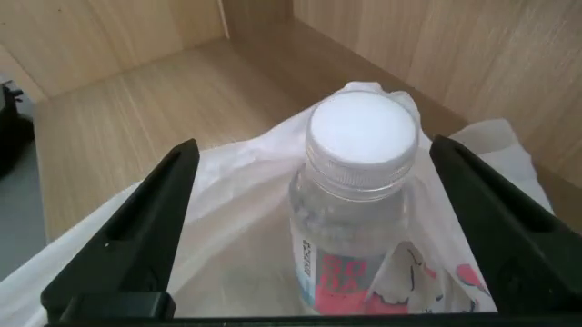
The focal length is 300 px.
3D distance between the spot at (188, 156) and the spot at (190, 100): 35.9 cm
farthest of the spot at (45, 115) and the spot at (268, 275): the spot at (45, 115)
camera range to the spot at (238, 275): 24.4 cm
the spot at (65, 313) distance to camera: 5.8 cm
